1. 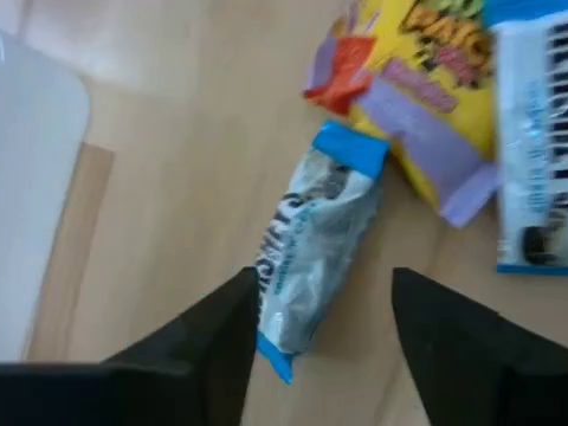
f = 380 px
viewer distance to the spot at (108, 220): 175 millimetres.
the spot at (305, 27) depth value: 147 millimetres.
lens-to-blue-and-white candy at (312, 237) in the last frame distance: 120 millimetres.
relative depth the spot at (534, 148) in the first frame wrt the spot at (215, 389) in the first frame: 39 millimetres.
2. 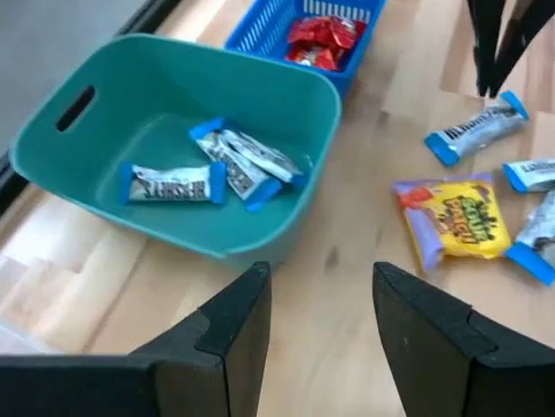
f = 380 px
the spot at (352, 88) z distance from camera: 360 millimetres.
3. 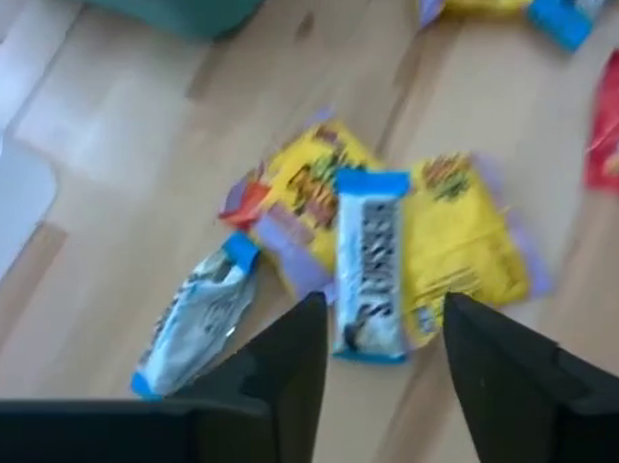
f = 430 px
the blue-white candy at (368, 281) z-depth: 188 millimetres.
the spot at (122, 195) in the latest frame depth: 247 millimetres.
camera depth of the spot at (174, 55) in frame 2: 302 millimetres.
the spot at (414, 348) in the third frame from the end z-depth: 89 millimetres.
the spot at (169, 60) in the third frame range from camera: 263 millimetres.
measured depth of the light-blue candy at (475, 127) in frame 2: 309 millimetres.
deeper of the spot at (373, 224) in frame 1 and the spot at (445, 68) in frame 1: The spot at (373, 224) in frame 1.
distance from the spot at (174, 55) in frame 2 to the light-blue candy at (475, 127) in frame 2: 255 millimetres.
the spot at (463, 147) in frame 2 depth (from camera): 303 millimetres.
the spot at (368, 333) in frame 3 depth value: 186 millimetres.
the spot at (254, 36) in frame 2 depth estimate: 353 millimetres.
